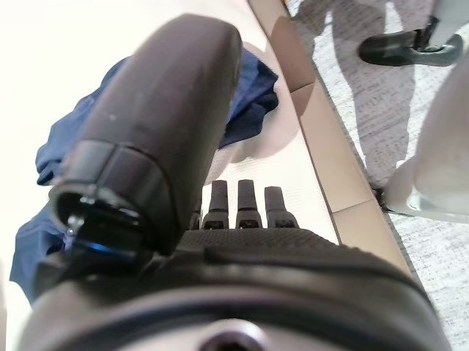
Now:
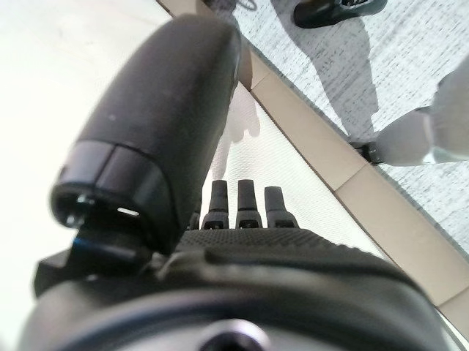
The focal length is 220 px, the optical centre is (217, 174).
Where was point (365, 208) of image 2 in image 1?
[355, 238]
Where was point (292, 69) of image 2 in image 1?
[339, 92]
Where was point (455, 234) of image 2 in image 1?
[438, 309]
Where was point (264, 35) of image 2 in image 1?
[326, 52]
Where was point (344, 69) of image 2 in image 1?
[390, 110]
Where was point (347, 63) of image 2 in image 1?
[396, 105]
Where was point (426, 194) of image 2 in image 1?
[425, 259]
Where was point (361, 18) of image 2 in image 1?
[425, 67]
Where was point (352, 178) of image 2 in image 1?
[354, 206]
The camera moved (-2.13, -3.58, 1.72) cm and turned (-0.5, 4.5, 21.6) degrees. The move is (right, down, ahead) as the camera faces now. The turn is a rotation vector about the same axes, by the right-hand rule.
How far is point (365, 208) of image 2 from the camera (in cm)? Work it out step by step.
Match in image 1: (355, 238)
Lens distortion: small
Without the rotation = (355, 238) rotated by (0.5, -4.5, -21.6) degrees = (345, 184)
Parallax in y = 184 - 208 = -24 px
Pixels from centre = 184 - 174 = 10 px
Depth = (focal length · move down - pixels from centre · move ahead) / parallax = (220 · (-3.58) - 10 · 1.72) / (-24) = (-787.6 - 17.2) / (-24) = -804.8 / (-24) = 33.5 cm
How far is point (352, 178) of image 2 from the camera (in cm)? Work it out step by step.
Match in image 1: (354, 206)
Lens distortion: small
Without the rotation = (354, 206) rotated by (0.5, -4.5, -21.6) degrees = (333, 156)
Parallax in y = 156 - 178 = -22 px
Pixels from centre = 156 - 174 = -18 px
Depth = (focal length · move down - pixels from centre · move ahead) / parallax = (220 · (-3.58) - (-18) · 1.72) / (-22) = (-787.6 - (-30.96)) / (-22) = -756.64 / (-22) = 34.4 cm
